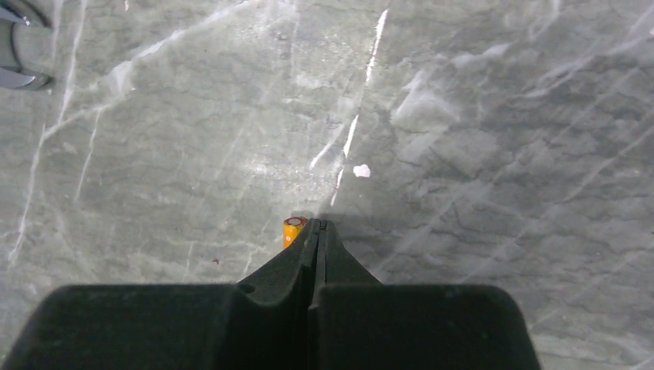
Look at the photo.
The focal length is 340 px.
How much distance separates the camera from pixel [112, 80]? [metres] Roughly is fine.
0.16 m
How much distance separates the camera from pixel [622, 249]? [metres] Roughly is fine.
0.13 m
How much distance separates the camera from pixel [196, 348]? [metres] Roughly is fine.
0.03 m
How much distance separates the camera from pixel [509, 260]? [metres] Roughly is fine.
0.14 m
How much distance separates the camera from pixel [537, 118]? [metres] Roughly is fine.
0.12 m
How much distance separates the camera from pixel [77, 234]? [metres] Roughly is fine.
0.20 m
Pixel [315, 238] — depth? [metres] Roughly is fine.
0.12 m
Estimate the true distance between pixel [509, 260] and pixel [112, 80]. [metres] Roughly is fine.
0.20 m
